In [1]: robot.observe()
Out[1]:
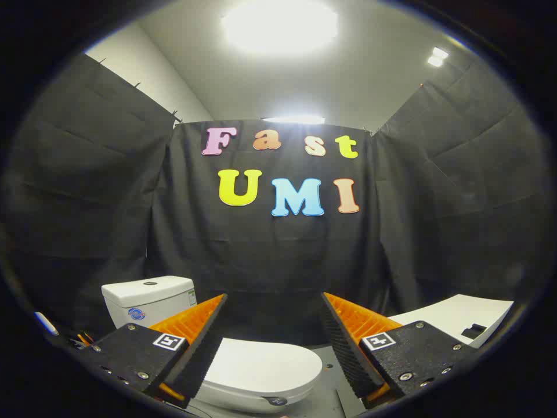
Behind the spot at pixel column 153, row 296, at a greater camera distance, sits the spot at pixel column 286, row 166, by 103 centimeters.
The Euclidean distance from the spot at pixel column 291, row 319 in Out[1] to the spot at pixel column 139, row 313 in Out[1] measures 94 centimeters.
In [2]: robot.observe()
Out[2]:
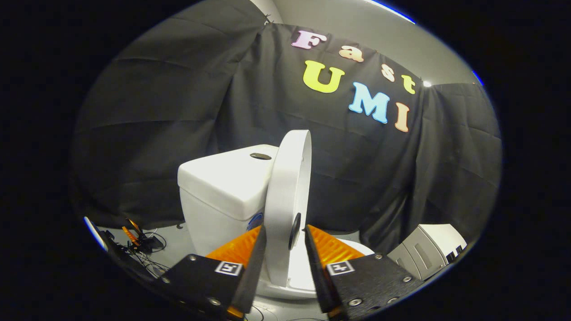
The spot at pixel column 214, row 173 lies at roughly 16 centimeters from the camera.
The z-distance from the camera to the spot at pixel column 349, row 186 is 99 centimeters.
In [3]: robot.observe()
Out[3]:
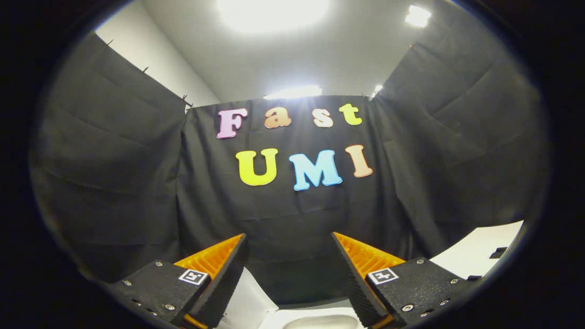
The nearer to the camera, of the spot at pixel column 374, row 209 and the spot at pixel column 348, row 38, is the spot at pixel column 374, row 209.
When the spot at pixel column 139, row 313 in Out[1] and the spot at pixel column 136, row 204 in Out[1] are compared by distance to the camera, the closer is the spot at pixel column 139, row 313 in Out[1].
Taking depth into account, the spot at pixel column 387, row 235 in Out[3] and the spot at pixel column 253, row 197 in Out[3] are 99 centimeters apart.
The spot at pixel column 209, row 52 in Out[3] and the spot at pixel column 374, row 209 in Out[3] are 346 centimeters apart.
